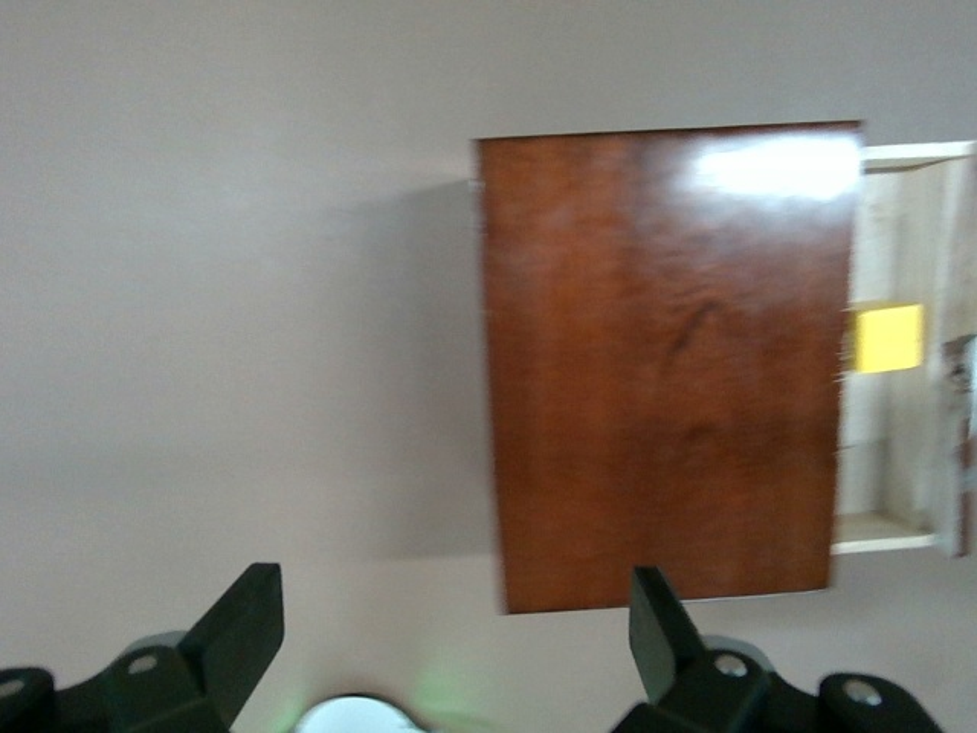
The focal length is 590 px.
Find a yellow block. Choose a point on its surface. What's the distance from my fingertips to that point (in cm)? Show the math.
Where the fingertips would meet: pixel (456, 596), depth ~ 16.4 cm
Yellow block: pixel (887, 329), depth ~ 45.0 cm
Forward = object depth - fingertip depth = 45.0 - 16.4 = 28.6 cm
Right of the fingertips ~ 31.3 cm
Down from the fingertips ~ -9.6 cm
Distance = sqrt(forward**2 + right**2 + down**2) = sqrt(28.6**2 + 31.3**2 + (-9.6)**2) = 43.5 cm
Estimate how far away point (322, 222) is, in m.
0.592
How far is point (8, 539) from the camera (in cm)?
65.1
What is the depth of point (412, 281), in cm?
60.5
